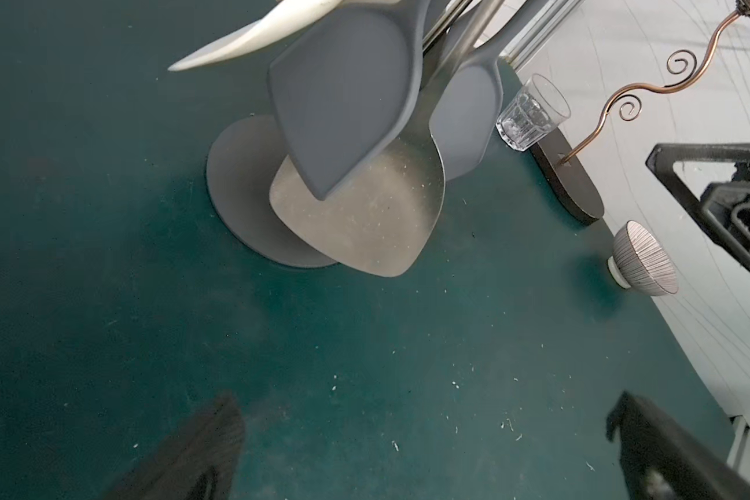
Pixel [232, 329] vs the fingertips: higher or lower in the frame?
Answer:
Higher
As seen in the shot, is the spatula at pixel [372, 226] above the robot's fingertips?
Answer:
Yes
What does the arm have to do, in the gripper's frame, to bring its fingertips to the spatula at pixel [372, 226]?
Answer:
35 millimeters to the left, 36 millimeters down and 145 millimeters forward
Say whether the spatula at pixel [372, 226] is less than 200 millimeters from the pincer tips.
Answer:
Yes
